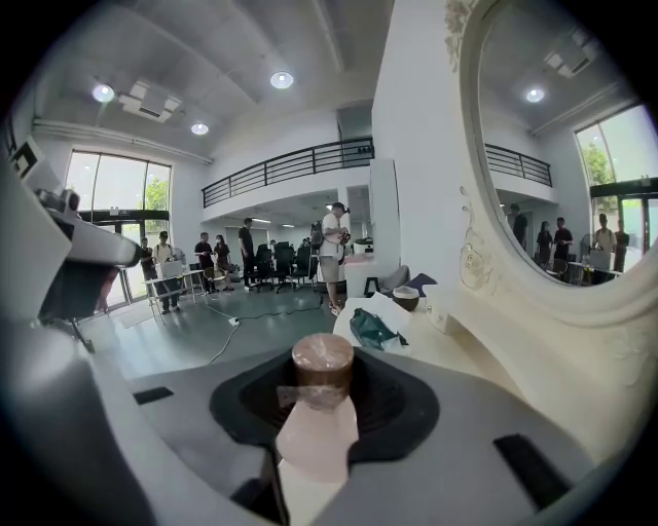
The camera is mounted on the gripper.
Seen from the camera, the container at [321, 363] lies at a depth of 0.08 m.
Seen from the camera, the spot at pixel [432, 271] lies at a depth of 0.71 m.
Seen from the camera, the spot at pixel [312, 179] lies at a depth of 3.59 m.
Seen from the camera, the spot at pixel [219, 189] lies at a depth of 4.23 m.
